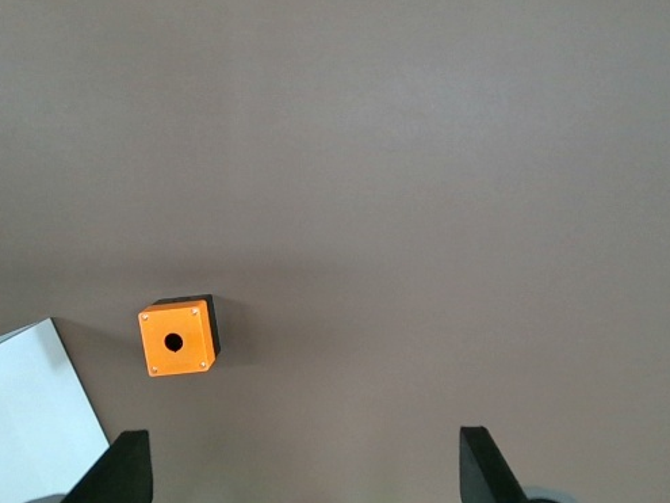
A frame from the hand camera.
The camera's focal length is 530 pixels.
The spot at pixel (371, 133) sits 62 cm from the camera.
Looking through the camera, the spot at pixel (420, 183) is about 63 cm away.
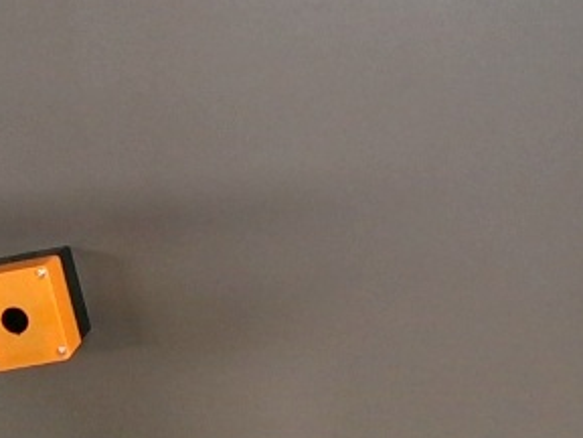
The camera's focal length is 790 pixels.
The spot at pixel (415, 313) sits 66 cm from the camera.
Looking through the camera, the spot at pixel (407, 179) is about 64 cm away.
